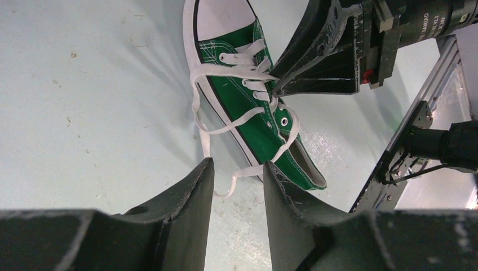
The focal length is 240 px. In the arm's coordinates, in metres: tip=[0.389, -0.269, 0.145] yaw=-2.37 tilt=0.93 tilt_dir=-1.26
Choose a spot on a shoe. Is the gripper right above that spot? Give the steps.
Shoe: at (228, 57)
Spot straight below the gripper: (175, 143)
Offset right in the picture ≈ 0.041 m
Offset up in the picture ≈ 0.087 m
Picture right, in the arm's axes = (cos(yaw), sin(yaw)) = (cos(-2.37), sin(-2.37)) = (-0.717, -0.697)
Picture up, in the arm's axes = (-sin(yaw), cos(yaw)) = (0.697, -0.717)
Move = offset right × picture right + offset up × picture up = 0.041 × (-0.717, -0.697) + 0.087 × (0.697, -0.717) = (0.031, -0.091) m
New position = tip + move = (0.389, -0.269) + (0.031, -0.091) = (0.420, -0.360) m
Distance to move = √(0.031² + (-0.091)²) = 0.096 m
Lined up (within 0.02 m)? 0.096 ≥ 0.02, so no
